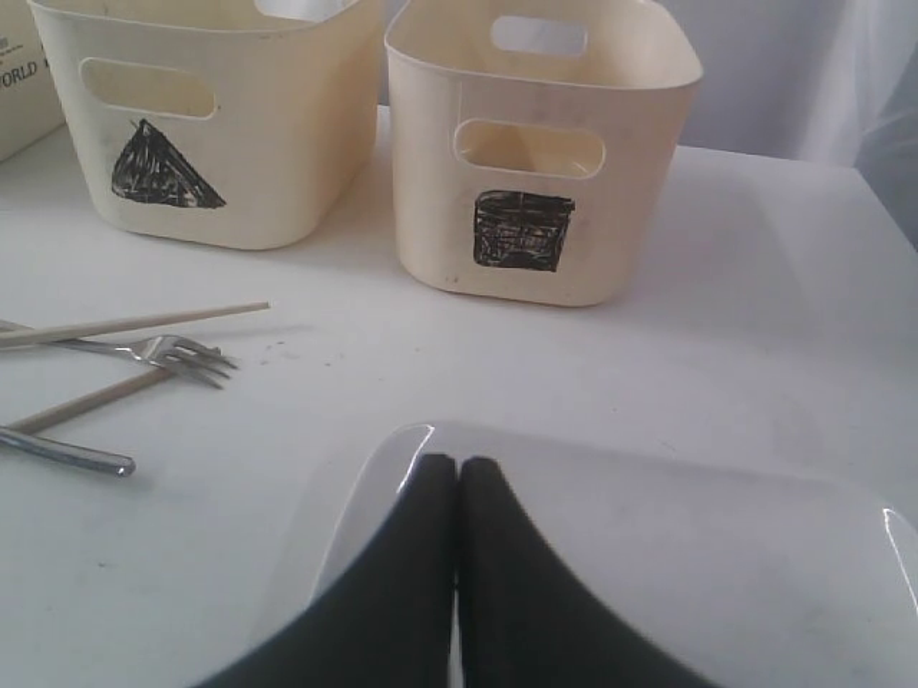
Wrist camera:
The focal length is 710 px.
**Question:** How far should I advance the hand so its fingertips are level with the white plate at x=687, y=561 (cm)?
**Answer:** Approx. 15.0 cm

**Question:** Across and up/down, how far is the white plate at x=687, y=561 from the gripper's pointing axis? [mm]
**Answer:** Right: 103 mm and down: 139 mm

